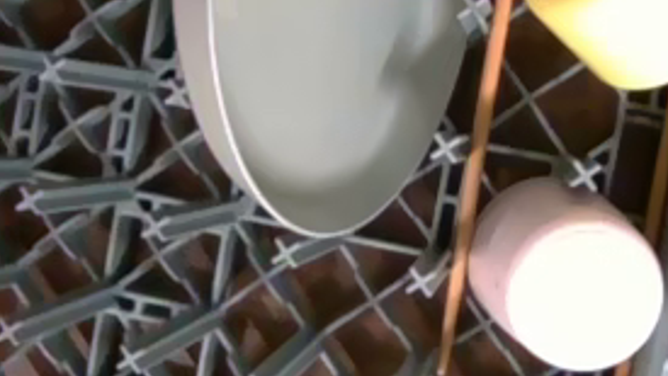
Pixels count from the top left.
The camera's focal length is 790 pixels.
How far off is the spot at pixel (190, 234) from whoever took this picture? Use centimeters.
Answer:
The depth is 37 centimeters.
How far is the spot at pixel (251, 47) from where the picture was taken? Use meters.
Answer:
It's 0.26 meters away.
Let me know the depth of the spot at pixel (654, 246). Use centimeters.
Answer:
That's 34 centimeters.
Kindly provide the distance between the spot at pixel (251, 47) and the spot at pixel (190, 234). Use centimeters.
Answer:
13 centimeters
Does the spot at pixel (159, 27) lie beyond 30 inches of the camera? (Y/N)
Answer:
N.
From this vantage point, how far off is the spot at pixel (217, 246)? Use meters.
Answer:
About 0.41 meters.
